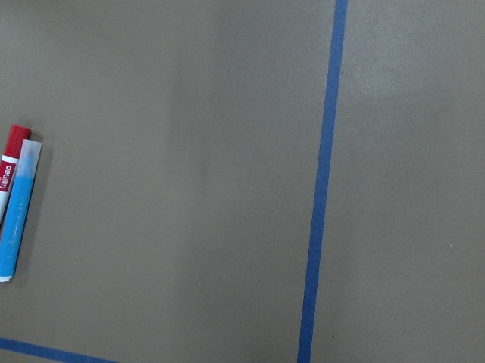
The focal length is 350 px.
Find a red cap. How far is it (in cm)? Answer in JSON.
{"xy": [19, 132], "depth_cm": 33.1}
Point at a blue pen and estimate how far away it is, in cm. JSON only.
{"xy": [14, 222], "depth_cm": 32.2}
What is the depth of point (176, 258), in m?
0.30
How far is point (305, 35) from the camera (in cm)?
30.5
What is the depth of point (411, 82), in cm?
28.6
